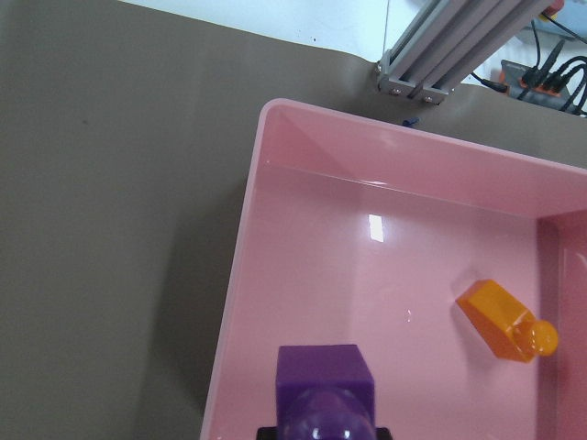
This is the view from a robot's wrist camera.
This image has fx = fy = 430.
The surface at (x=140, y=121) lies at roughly 356 millimeters from the camera.
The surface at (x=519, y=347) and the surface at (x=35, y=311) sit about 372 millimeters from each other.
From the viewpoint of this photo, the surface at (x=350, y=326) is 354 millimeters away.
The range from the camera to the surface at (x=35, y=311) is 317 millimeters.
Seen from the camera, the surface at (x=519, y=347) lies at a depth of 335 millimeters.
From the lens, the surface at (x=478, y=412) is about 360 millimeters away.
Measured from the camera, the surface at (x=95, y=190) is 340 millimeters away.
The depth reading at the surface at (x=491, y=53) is 326 millimeters.
